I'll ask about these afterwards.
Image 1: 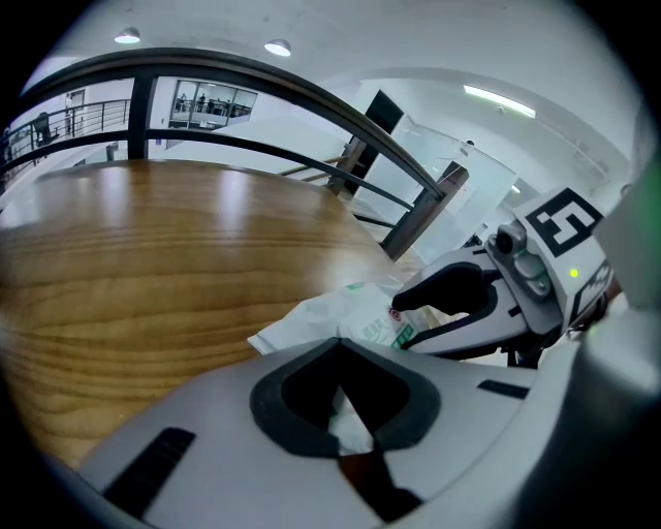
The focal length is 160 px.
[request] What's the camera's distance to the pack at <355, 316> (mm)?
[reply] 136 millimeters.
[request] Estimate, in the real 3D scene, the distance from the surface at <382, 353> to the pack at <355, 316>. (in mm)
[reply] 56 millimeters.
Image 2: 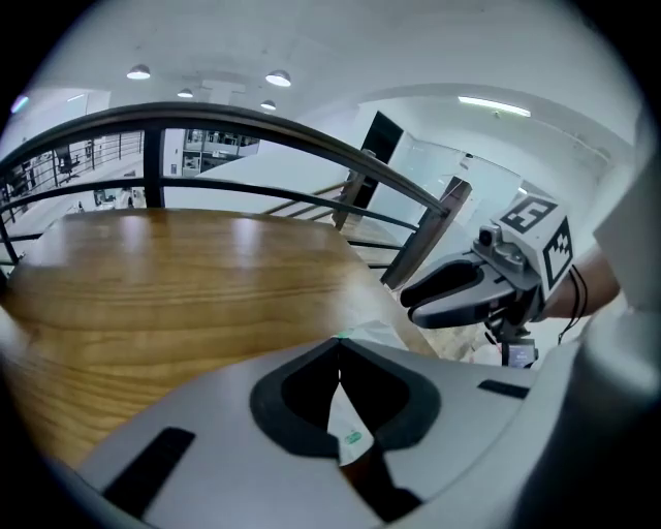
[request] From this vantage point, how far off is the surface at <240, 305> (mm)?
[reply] 207 millimeters.
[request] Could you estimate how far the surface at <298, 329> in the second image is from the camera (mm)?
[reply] 216 millimeters.
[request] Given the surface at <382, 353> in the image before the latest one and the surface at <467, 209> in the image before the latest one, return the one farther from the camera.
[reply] The surface at <467, 209> in the image before the latest one.
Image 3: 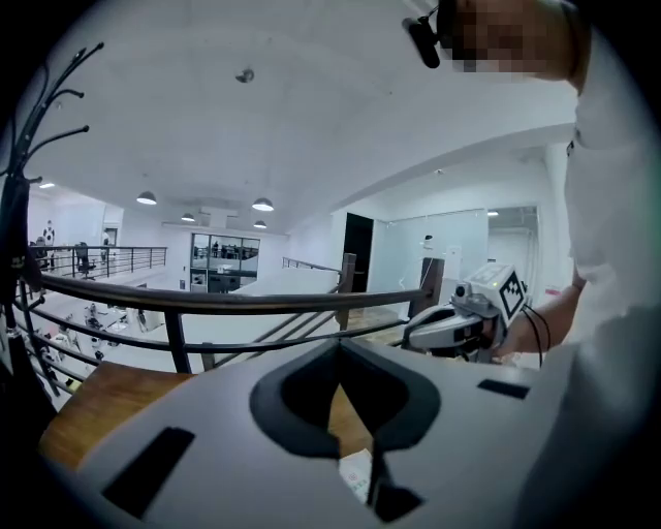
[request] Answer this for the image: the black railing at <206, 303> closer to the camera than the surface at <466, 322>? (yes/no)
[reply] No.
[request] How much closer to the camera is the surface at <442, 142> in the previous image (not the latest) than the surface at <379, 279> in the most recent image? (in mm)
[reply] 1745 millimeters.
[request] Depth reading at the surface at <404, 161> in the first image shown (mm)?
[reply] 645 millimeters.
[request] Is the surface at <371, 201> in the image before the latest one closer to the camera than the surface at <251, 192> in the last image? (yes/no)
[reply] Yes.
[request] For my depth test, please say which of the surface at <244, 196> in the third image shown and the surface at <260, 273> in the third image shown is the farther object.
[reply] The surface at <260, 273> in the third image shown.
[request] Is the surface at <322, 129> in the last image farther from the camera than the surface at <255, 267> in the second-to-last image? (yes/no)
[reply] Yes.
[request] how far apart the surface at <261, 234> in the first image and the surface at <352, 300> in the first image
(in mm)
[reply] 159 millimeters.
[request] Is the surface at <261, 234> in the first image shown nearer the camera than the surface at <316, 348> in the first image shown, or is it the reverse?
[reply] The surface at <316, 348> in the first image shown.
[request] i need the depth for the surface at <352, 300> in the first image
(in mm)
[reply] 147 millimeters.
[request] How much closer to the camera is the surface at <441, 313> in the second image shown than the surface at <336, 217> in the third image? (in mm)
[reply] 3462 millimeters.
